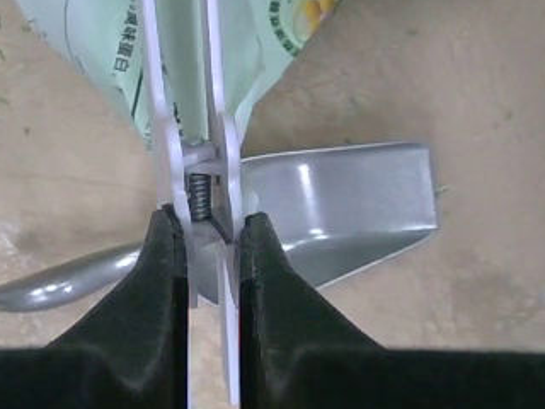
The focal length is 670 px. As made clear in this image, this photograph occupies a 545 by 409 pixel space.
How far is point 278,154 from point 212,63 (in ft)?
0.644

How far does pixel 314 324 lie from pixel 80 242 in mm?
297

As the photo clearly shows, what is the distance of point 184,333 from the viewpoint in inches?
3.28

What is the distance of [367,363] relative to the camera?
1.39 inches

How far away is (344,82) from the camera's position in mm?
357

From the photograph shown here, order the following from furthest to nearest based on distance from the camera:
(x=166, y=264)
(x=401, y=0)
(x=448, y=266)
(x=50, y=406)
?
(x=448, y=266), (x=401, y=0), (x=166, y=264), (x=50, y=406)

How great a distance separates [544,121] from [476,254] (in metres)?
0.085

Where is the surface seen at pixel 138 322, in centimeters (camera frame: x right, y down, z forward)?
(-1.7, 1.5, 8.6)

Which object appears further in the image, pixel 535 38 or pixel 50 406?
pixel 535 38

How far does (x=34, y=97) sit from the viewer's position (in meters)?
0.332

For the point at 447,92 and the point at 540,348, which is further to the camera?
the point at 540,348

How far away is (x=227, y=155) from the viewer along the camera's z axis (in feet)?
0.481

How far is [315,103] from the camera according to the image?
358 mm

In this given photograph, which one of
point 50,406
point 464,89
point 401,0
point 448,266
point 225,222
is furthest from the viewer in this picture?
point 448,266

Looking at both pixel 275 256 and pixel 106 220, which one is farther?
pixel 106 220

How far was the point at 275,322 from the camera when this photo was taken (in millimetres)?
87

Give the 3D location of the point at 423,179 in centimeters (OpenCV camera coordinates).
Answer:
(7.7, -1.3, 35.1)

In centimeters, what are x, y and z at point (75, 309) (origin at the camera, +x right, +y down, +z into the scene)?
(-11.1, 5.9, 37.4)

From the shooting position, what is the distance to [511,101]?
0.377 meters

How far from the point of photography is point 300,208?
36.8 cm

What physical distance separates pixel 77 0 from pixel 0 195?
0.518ft

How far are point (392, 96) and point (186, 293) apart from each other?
287 millimetres

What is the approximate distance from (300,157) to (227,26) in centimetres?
17.5
